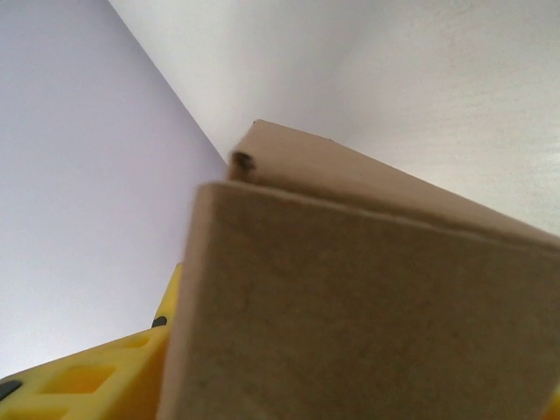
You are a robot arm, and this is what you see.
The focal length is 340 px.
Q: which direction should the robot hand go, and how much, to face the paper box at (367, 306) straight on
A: Right: 0.5 inches; up: 1.5 inches.
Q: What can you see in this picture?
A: A brown cardboard box is close to the camera, with parts of yellow gripper fingers at the lower edges and pale, plain surfaces behind.
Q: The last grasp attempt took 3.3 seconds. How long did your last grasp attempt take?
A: My last grasp attempt took 3.3 seconds.
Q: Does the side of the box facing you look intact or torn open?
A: It looks intact.
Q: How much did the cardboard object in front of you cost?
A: I can't tell its price from the photo.
